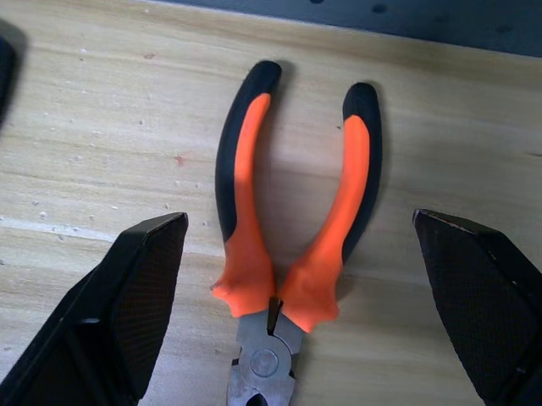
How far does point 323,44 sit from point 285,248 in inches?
3.38

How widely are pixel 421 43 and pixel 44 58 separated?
0.156 m

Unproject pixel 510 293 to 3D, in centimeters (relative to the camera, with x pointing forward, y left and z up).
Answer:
(6.2, -4.6, -1.7)

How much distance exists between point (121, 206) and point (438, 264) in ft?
0.351

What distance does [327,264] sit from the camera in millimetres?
114

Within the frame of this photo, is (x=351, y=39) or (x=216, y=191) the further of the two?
(x=351, y=39)

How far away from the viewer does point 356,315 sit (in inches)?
4.75

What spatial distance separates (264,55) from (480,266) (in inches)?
4.34

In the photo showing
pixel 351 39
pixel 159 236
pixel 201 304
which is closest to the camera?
pixel 159 236

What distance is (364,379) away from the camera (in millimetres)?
118

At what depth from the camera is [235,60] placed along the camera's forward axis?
13.6 cm

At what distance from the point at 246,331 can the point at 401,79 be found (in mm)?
115

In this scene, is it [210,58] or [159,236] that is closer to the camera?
[159,236]

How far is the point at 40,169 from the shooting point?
126 millimetres

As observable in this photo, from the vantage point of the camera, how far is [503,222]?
12.9cm

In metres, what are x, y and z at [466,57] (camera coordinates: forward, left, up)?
(0.141, -0.085, 0.061)

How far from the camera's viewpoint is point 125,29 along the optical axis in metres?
0.138

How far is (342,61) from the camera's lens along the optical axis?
0.451ft

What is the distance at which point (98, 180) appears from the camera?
0.126m

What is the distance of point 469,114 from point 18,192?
0.179m

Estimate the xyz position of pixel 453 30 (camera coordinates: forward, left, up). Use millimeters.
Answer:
(137, -77, 71)

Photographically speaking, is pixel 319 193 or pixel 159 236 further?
pixel 319 193

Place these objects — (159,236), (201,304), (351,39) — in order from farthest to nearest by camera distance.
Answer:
1. (351,39)
2. (201,304)
3. (159,236)
